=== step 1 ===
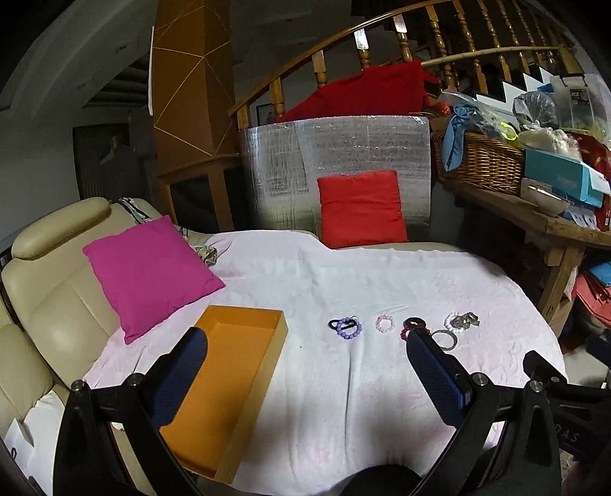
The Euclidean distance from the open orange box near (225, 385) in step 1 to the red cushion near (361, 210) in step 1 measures 88.8 cm.
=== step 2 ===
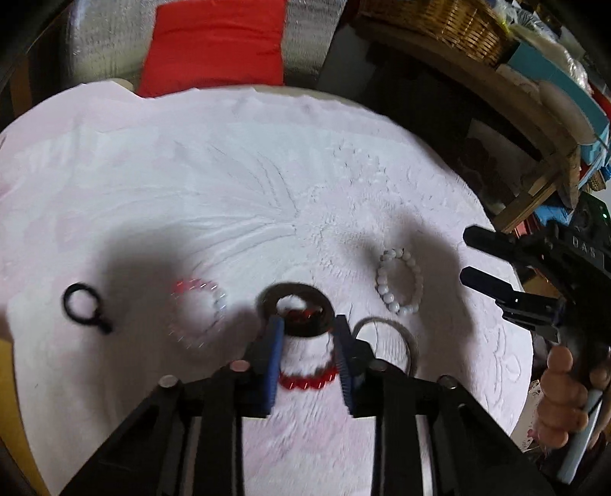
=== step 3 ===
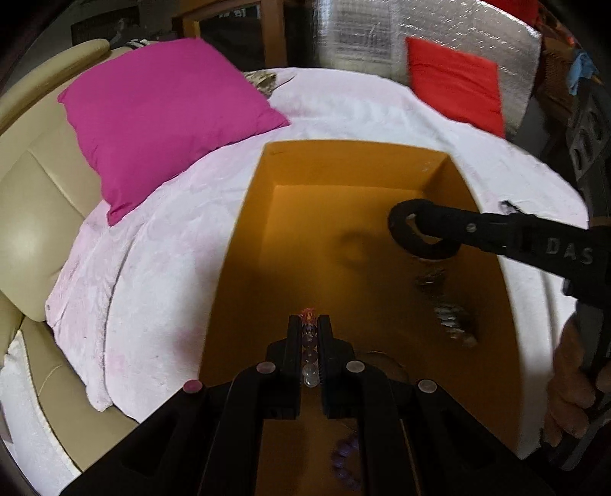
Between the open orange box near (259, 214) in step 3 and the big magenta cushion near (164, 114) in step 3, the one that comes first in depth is the open orange box.
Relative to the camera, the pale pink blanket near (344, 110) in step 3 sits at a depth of 46.2 cm.
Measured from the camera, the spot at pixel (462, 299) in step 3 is 17.2 cm away.
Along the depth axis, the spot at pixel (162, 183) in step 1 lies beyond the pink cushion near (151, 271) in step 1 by 40.0 cm.
